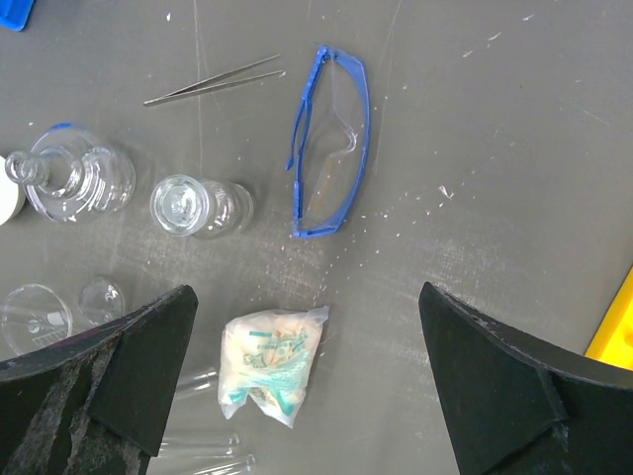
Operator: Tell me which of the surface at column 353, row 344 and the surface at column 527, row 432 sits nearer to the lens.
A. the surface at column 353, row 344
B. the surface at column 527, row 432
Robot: B
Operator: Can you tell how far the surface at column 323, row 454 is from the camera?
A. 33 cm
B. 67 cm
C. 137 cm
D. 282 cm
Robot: A
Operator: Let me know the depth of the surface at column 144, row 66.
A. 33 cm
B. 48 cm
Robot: A
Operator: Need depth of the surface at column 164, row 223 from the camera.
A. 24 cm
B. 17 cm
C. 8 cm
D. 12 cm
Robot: A
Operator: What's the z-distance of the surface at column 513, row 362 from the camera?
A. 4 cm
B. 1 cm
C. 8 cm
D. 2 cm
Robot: C
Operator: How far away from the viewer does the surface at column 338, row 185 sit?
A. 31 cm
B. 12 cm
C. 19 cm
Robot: A
